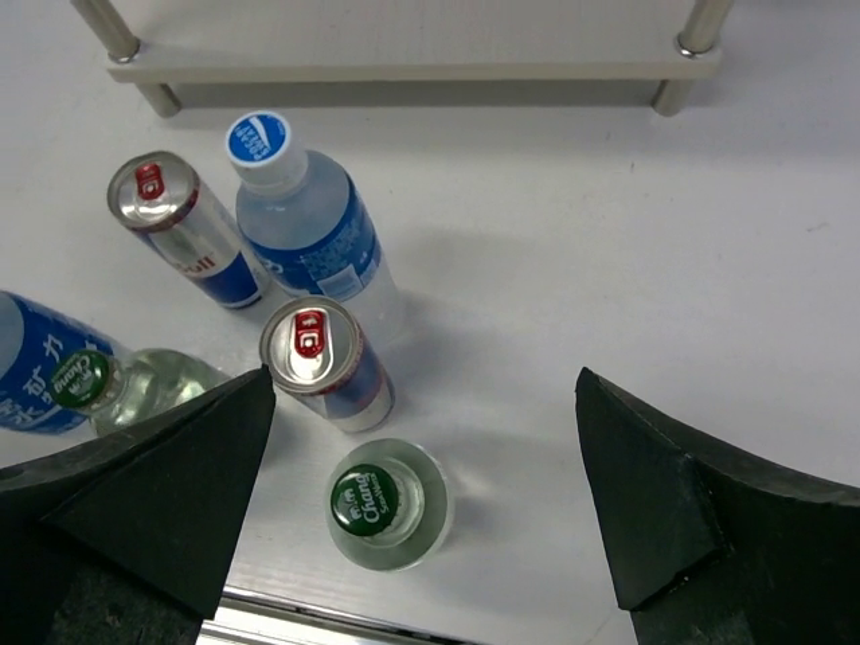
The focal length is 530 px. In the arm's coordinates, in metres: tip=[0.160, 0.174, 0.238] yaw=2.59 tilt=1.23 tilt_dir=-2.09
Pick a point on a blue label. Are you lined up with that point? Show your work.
Blue label: at (336, 268)
Where the gripper would land if lowered straight down: (464, 462)
Error right in the picture ≈ -0.059 m
Error up in the picture ≈ 0.086 m
Picture right, in the arm's axes = (cos(yaw), sin(yaw)) = (cos(2.59), sin(2.59)) = (-0.852, 0.524)
Picture up, in the arm's axes = (-sin(yaw), cos(yaw)) = (-0.524, -0.852)
Move = error right × picture right + error up × picture up = -0.059 × (-0.852, 0.524) + 0.086 × (-0.524, -0.852) = (0.005, -0.104) m
Target = tip + move = (0.160, 0.174) + (0.005, -0.104) = (0.165, 0.070) m
Distance to move = √(0.005² + (-0.104)²) = 0.104 m
Lined up (within 0.02 m)? 0.104 ≥ 0.02, so no
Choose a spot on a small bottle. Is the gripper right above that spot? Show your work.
Small bottle: at (117, 393)
Where the gripper would land if lowered straight down: (464, 462)
Error right in the picture ≈ -0.147 m
Error up in the picture ≈ 0.015 m
Picture right, in the arm's axes = (cos(yaw), sin(yaw)) = (cos(2.59), sin(2.59)) = (-0.852, 0.524)
Picture up, in the arm's axes = (-sin(yaw), cos(yaw)) = (-0.524, -0.852)
Move = error right × picture right + error up × picture up = -0.147 × (-0.852, 0.524) + 0.015 × (-0.524, -0.852) = (0.117, -0.090) m
Target = tip + move = (0.160, 0.174) + (0.117, -0.090) = (0.277, 0.084) m
Distance to move = √(0.117² + (-0.090)²) = 0.148 m
Lined up (within 0.02 m)? 0.148 ≥ 0.02, so no
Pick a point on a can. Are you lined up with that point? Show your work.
Can: at (159, 198)
Where the gripper would land if lowered straight down: (464, 462)
Error right in the picture ≈ -0.167 m
Error up in the picture ≈ 0.134 m
Picture right, in the arm's axes = (cos(yaw), sin(yaw)) = (cos(2.59), sin(2.59)) = (-0.852, 0.524)
Picture up, in the arm's axes = (-sin(yaw), cos(yaw)) = (-0.524, -0.852)
Move = error right × picture right + error up × picture up = -0.167 × (-0.852, 0.524) + 0.134 × (-0.524, -0.852) = (0.072, -0.202) m
Target = tip + move = (0.160, 0.174) + (0.072, -0.202) = (0.232, -0.028) m
Distance to move = √(0.072² + (-0.202)²) = 0.214 m
Lined up (within 0.02 m)? 0.214 ≥ 0.02, so no
